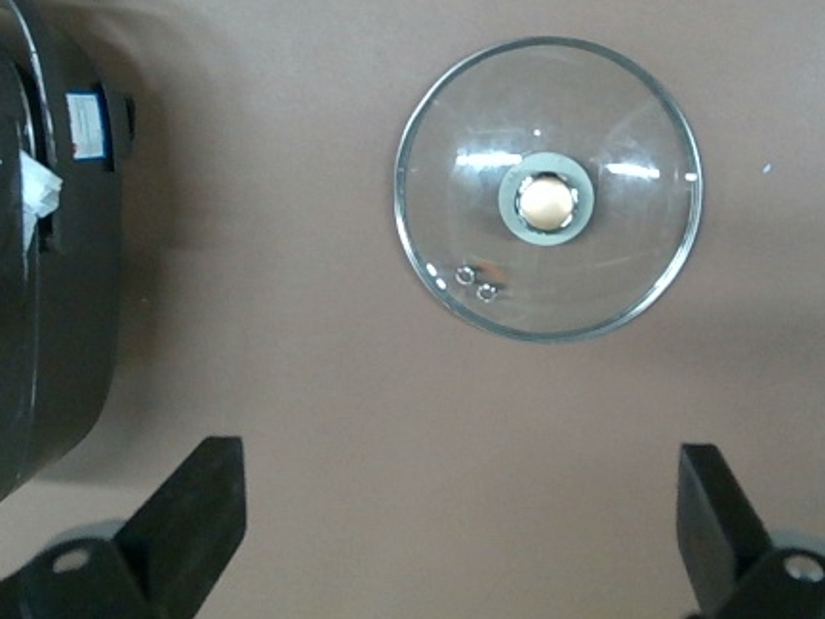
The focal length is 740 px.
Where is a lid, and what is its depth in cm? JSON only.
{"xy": [547, 197], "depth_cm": 52.1}
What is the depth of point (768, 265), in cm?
58.5
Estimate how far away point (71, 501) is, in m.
0.621
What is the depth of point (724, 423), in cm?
59.9
